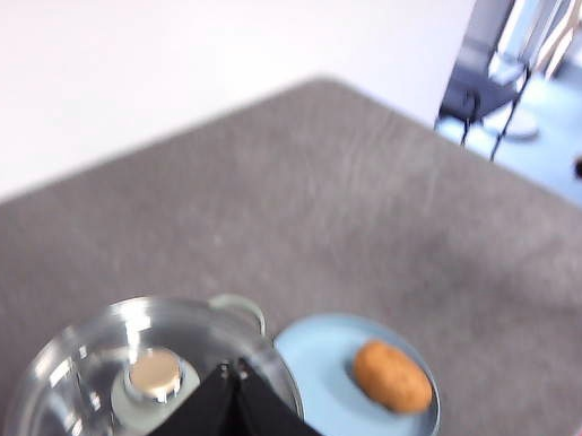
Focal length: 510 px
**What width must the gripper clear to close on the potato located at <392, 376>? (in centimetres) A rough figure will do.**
7 centimetres.

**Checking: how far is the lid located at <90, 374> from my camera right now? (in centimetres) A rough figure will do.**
48 centimetres.

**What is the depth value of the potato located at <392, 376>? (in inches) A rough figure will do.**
22 inches.

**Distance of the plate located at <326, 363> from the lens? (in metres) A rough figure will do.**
0.64 metres.

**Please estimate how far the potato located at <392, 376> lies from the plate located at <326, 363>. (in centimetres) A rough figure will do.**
9 centimetres.

